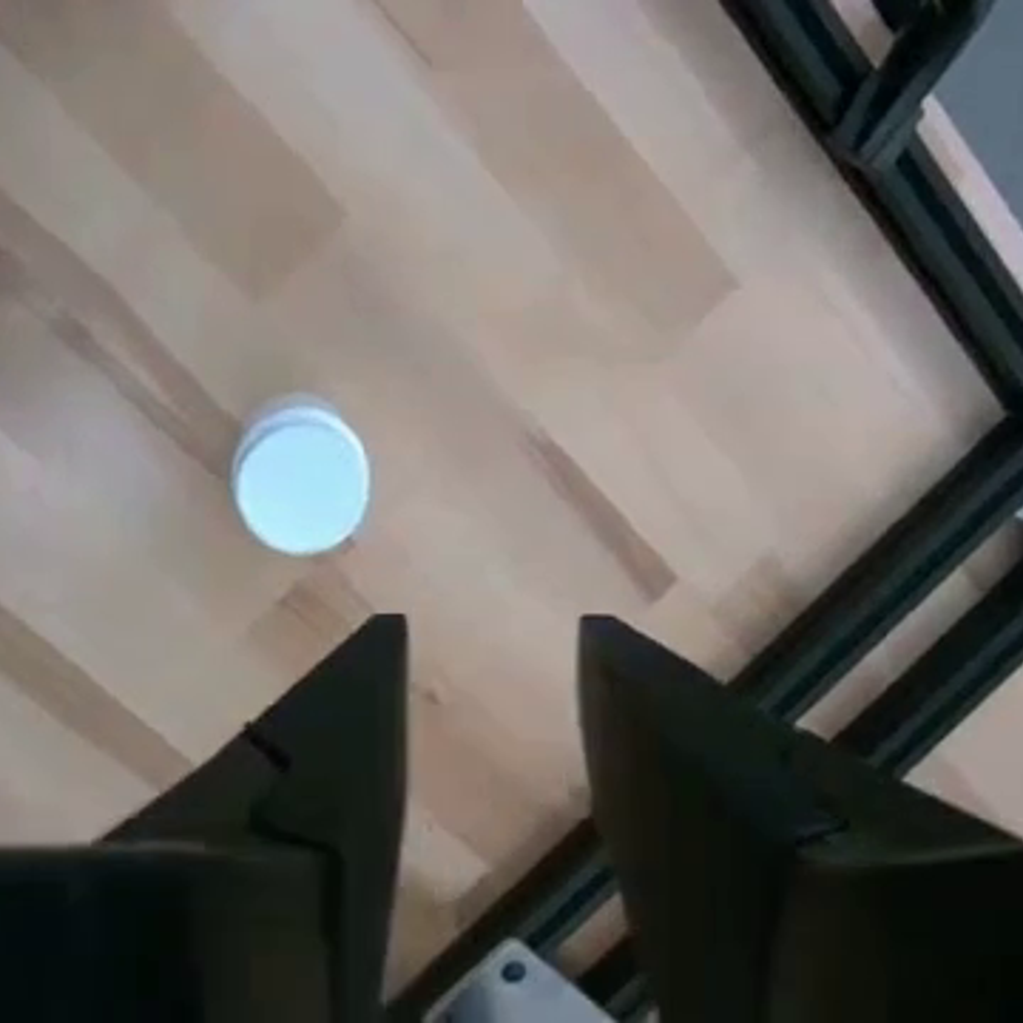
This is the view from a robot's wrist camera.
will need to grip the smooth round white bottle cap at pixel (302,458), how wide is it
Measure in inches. Close to 1.5 in.
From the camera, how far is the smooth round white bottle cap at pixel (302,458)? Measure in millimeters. Looks like 247 mm.
